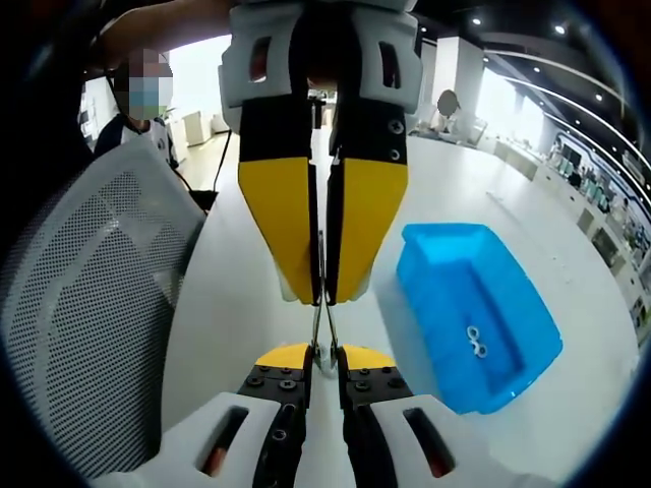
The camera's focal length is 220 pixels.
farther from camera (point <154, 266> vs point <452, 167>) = point <452, 167>
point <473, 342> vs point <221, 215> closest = point <473, 342>
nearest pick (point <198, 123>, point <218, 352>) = point <218, 352>
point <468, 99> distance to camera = 250.8cm
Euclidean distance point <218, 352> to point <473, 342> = 21.6cm
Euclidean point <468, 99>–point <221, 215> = 431.8cm
